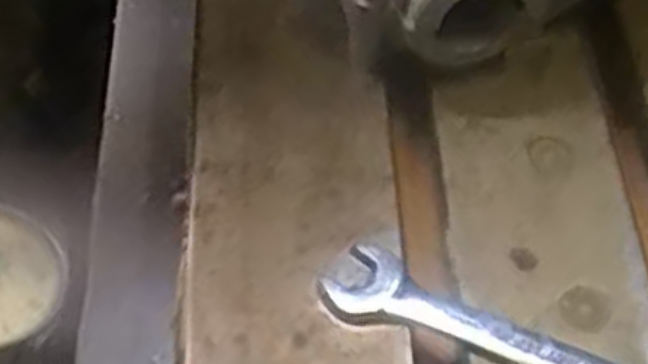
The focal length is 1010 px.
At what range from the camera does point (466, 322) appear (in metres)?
0.395

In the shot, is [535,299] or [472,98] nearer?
[535,299]

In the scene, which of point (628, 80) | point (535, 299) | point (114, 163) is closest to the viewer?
point (535, 299)

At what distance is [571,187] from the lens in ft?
1.448

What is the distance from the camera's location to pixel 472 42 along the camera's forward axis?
0.449 m

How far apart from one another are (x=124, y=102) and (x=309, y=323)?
241mm

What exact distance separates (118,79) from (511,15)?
0.256 m

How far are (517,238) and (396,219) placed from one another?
0.051 meters

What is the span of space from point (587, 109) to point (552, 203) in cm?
5.8

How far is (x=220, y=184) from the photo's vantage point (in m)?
0.443

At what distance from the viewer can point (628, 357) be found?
1.251 feet

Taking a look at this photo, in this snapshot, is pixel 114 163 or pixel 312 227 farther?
pixel 114 163

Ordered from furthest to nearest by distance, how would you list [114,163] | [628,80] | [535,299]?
[114,163], [628,80], [535,299]

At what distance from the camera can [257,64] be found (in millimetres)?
489

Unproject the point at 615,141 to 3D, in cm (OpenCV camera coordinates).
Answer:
(13.3, -1.8, 45.6)

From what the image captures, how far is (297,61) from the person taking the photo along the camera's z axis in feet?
1.620

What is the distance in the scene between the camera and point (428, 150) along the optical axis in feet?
1.489

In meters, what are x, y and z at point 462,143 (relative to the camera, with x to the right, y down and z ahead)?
(0.063, -0.017, 0.454)

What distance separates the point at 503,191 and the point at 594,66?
0.300 feet

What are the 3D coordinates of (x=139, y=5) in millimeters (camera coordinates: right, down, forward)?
(-115, -111, 636)

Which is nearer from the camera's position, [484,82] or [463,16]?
[463,16]

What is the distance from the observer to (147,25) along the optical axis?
0.627m
